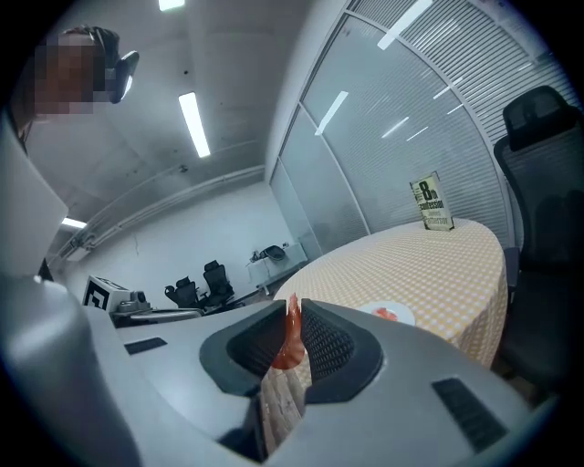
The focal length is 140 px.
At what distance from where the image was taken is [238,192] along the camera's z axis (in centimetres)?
323.9

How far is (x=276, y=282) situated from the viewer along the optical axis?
115.28 inches

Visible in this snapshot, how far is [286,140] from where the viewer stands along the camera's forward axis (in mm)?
1903

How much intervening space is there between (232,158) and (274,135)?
1.35 m

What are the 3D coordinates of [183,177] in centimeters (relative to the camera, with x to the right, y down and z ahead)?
(-255.0, -130.4, 259.1)

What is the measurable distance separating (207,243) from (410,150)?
358.9cm

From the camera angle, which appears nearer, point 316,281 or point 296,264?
point 316,281

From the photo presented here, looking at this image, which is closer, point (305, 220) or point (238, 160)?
point (305, 220)

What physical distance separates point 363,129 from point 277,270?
263.5 cm

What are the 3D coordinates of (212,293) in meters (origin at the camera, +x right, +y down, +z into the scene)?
(-1.662, 1.232, 2.461)

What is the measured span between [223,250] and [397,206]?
3196 millimetres

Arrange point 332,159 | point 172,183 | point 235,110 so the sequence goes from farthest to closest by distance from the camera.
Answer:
1. point 172,183
2. point 235,110
3. point 332,159

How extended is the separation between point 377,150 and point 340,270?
93.5cm

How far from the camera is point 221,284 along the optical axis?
100.39 inches

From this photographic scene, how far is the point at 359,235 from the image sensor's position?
4.532 ft

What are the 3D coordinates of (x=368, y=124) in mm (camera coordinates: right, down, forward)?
(572, -832, 815)

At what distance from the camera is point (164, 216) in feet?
8.67

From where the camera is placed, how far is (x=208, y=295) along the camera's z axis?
261.3 centimetres

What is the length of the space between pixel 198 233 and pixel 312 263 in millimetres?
2983

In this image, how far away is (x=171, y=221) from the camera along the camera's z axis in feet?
8.79

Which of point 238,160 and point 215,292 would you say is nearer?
point 215,292

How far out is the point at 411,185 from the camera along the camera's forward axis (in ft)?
1.77

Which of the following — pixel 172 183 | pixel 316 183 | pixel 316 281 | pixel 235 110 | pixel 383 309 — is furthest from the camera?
pixel 172 183
